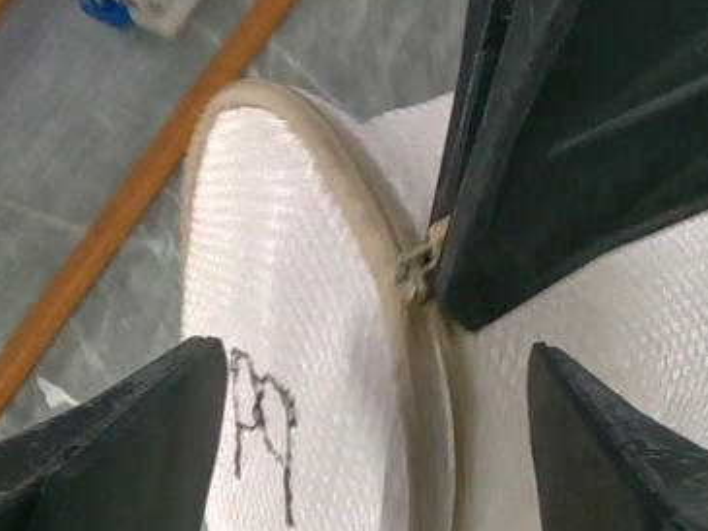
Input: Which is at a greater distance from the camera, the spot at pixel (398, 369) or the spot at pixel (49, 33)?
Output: the spot at pixel (49, 33)
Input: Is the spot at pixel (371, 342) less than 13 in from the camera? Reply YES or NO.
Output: YES
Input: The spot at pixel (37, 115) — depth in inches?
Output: 19.7 in
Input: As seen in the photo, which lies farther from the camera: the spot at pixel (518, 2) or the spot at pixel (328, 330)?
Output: the spot at pixel (328, 330)
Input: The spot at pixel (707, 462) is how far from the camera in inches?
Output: 3.6 in
